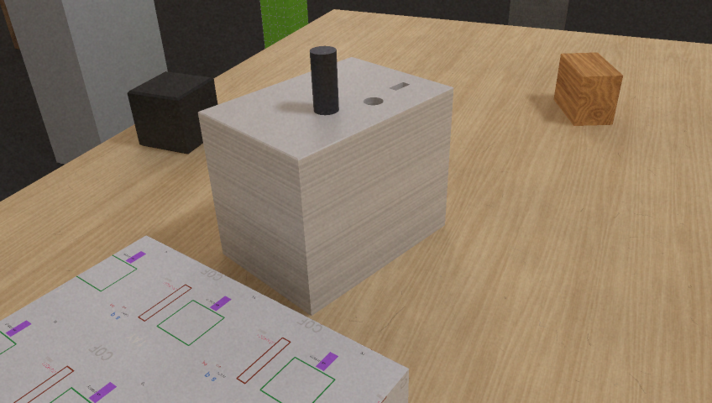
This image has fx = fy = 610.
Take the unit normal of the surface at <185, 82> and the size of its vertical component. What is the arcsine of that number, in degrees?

90

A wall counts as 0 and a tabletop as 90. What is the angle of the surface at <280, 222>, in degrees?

0

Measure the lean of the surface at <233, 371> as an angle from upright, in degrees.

90

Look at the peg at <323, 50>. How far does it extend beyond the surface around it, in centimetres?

2.6

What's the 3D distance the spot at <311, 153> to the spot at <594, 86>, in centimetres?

25.0

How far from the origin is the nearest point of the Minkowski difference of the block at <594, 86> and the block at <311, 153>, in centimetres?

15.3

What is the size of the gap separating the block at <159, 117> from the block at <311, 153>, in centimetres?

10.3

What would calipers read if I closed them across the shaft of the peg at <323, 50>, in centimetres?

1.1

